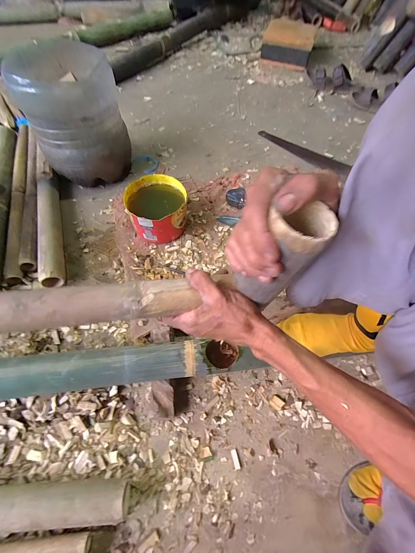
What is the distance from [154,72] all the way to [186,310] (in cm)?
125.0

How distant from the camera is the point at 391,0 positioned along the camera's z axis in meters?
1.078

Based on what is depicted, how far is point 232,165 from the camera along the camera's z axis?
790 mm

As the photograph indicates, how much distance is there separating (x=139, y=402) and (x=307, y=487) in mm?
325

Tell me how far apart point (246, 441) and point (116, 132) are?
2.600ft

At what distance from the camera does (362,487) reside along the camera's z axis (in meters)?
0.392

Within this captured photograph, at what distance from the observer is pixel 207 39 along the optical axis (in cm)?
112.8

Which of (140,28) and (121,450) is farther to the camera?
(140,28)

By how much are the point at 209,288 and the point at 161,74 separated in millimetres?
1216

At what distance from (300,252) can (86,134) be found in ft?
2.158

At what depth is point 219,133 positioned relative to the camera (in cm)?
87.3

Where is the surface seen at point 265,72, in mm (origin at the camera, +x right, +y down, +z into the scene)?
(244, -867, 1025)

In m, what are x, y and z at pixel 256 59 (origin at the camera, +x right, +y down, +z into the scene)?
(0.217, -0.964, 1.073)

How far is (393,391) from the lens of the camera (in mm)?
352

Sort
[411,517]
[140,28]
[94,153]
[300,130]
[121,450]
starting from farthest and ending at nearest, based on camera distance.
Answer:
[140,28] → [300,130] → [94,153] → [121,450] → [411,517]

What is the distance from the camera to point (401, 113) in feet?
0.465

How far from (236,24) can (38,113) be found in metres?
1.146

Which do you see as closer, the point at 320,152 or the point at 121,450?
the point at 121,450

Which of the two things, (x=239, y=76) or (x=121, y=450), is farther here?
(x=239, y=76)

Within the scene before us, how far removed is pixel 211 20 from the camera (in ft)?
3.636

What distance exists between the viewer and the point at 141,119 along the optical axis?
0.915m

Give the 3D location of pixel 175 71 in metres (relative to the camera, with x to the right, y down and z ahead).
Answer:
(-0.140, -0.907, 1.069)

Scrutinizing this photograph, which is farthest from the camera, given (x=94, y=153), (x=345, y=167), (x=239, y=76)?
(x=239, y=76)
